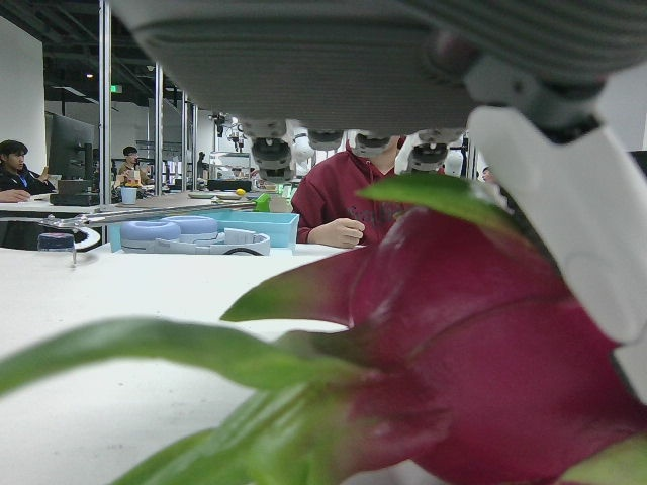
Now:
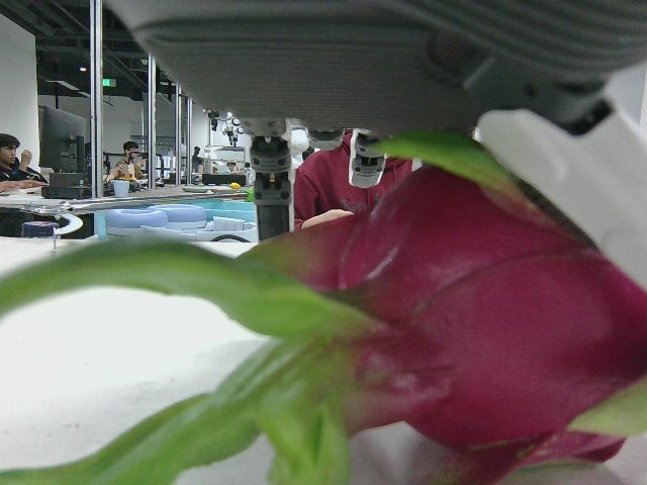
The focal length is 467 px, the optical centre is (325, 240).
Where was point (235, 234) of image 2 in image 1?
[247, 247]
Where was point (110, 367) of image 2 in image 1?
[144, 387]
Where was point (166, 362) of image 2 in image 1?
[195, 382]
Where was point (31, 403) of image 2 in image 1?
[75, 424]
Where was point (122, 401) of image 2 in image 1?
[160, 422]
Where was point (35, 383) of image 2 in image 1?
[76, 404]
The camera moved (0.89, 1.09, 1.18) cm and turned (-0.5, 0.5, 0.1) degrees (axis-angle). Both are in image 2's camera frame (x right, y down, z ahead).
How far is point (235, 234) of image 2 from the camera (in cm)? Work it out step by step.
Same point in image 1: (247, 247)
Lens distortion: small
With the camera's turn undone = (247, 247) rotated by (0.5, -0.5, -0.1) degrees = (243, 243)
Disparity in y = 243 - 234 = 9 px, too small to triangulate
Depth ≈ 60.3 cm
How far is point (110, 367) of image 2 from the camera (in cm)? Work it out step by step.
Same point in image 1: (144, 387)
Lens distortion: small
With the camera's turn undone = (144, 387) rotated by (0.5, -0.5, -0.1) degrees = (140, 383)
Disparity in x = 140 - 110 = 30 px
Pixels from centre = 140 - 325 = -185 px
Depth = (focal length · move right - pixels from centre · move ahead) / disparity = (467 · 0.89 - (-185) · 1.18) / 30 = (415.63 - (-218.3)) / 30 = 633.93 / 30 = 21.1 cm
